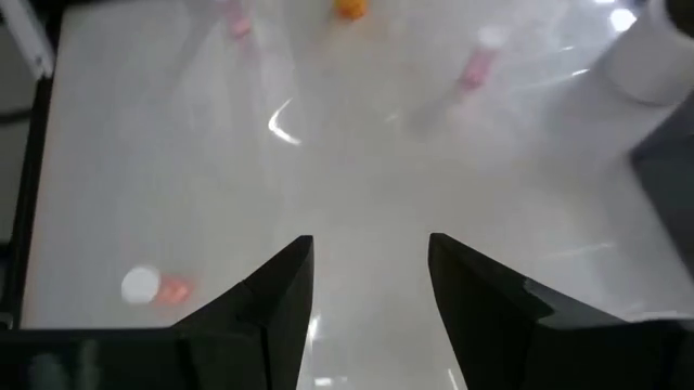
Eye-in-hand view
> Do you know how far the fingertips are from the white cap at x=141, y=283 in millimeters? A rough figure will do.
299
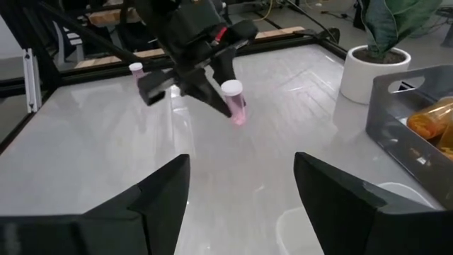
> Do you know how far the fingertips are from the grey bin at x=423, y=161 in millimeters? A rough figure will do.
257
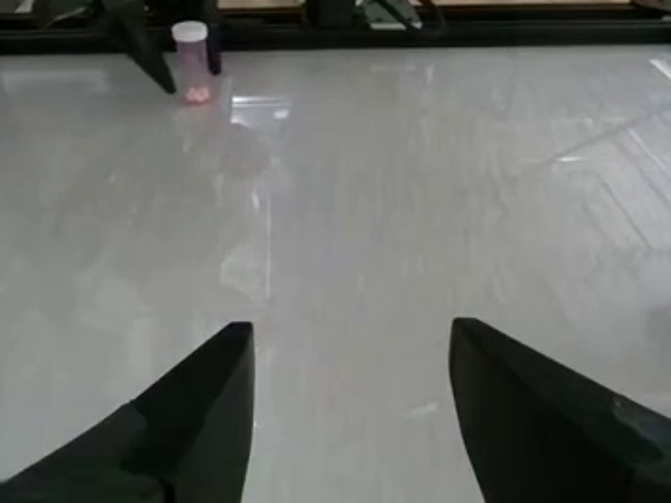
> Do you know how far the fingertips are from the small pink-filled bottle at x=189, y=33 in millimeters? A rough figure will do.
428
